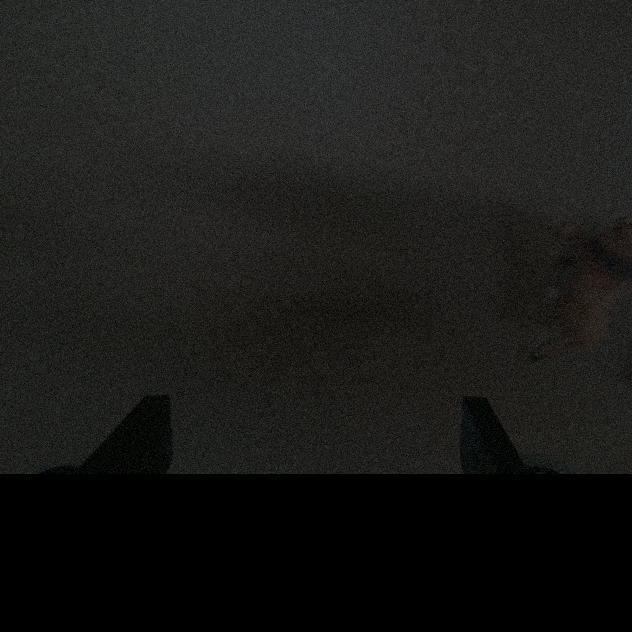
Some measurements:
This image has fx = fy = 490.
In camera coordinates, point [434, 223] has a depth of 355 mm.
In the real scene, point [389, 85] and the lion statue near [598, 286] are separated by 200 mm, point to point.
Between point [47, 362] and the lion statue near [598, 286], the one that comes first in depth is the lion statue near [598, 286].
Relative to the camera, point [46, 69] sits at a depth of 328 mm.
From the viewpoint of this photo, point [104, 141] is 340 mm away.
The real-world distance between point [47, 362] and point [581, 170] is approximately 420 mm.
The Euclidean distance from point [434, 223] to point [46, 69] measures 282 mm.
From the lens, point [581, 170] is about 345 mm away.
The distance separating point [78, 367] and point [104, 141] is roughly 172 mm.
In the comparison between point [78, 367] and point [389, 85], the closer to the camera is point [389, 85].
